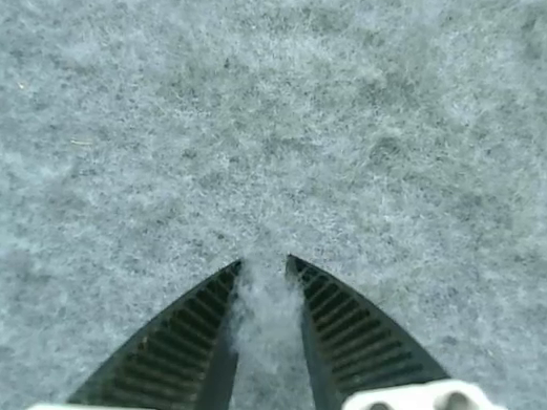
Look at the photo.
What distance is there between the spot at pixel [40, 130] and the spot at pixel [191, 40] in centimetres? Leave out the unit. 5
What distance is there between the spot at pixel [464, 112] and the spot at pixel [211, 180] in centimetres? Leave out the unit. 8
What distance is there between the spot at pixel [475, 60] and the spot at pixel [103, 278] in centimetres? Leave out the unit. 12
